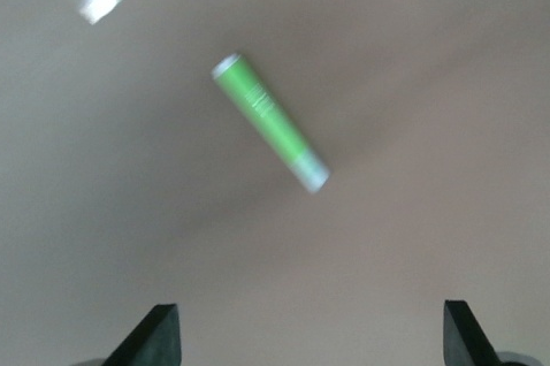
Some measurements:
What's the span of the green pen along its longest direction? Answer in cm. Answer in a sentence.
That's around 13.5 cm.
